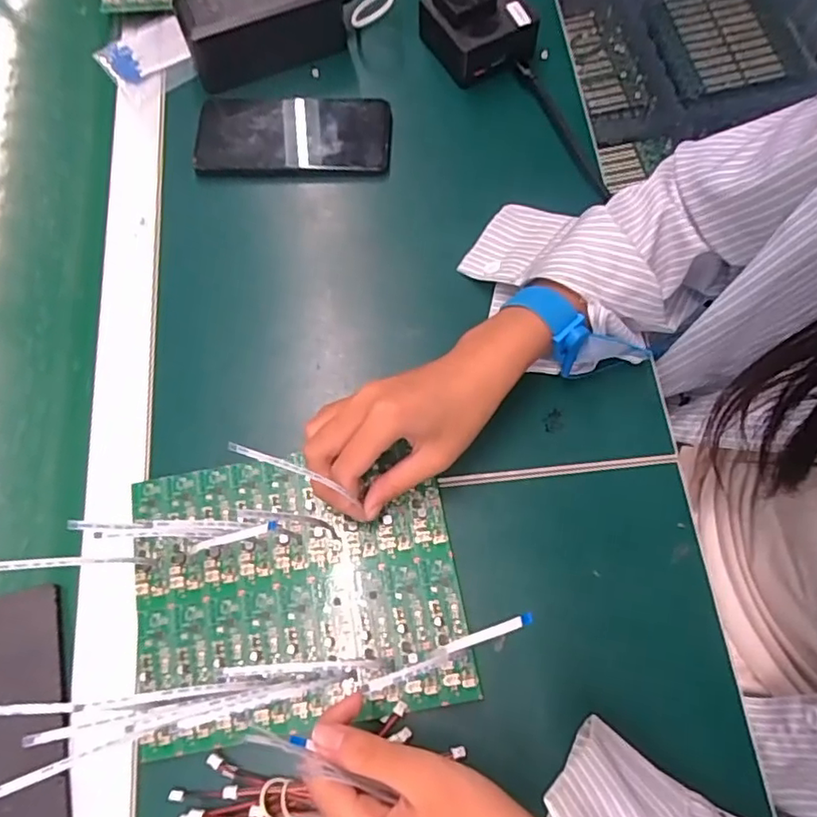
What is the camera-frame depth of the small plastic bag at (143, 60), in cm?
51.5
